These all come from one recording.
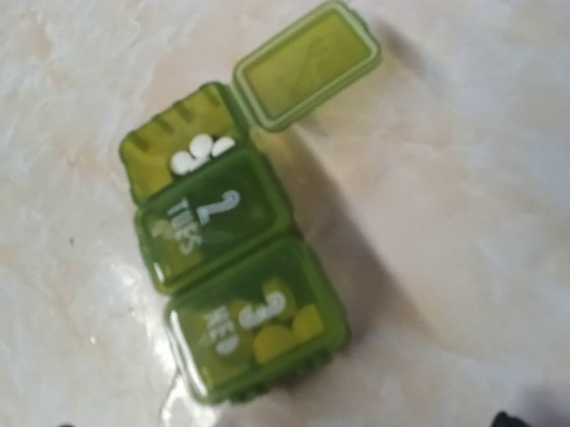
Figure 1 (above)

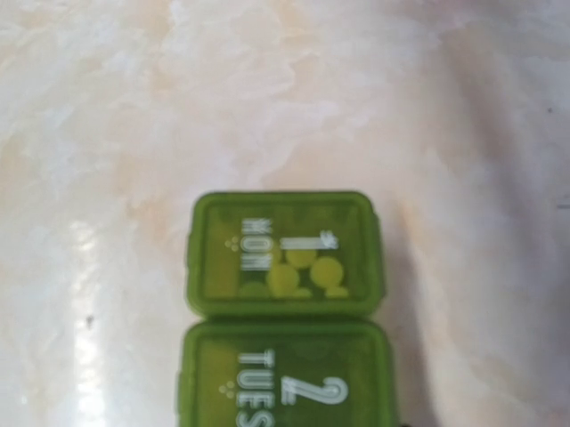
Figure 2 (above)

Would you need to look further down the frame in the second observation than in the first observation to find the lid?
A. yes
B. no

A.

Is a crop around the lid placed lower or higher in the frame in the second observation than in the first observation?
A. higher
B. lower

B.

